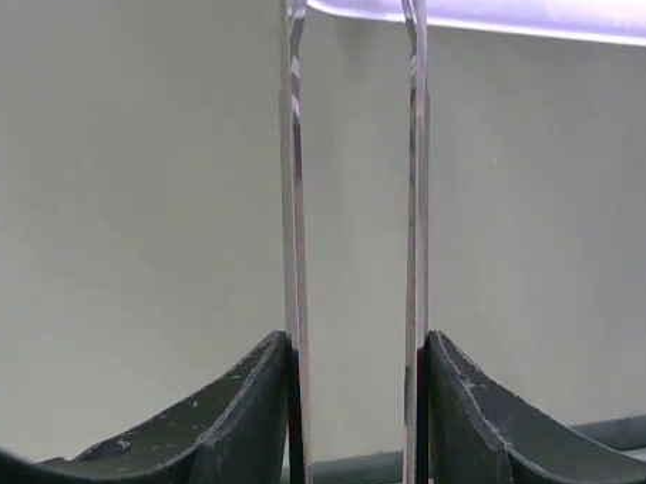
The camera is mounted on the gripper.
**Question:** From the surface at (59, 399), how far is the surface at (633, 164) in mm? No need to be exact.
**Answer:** 320 millimeters

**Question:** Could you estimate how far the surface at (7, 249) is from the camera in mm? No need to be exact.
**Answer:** 286 millimeters

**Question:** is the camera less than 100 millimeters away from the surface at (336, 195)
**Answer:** No

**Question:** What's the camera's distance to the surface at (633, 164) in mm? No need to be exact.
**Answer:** 248 millimeters

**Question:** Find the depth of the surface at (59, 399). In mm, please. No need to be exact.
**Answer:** 313 millimeters

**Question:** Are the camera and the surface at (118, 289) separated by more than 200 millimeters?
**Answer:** Yes

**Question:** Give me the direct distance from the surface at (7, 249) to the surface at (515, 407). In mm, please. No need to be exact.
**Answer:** 271 millimeters

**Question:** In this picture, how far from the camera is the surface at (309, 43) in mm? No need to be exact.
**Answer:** 243 millimeters

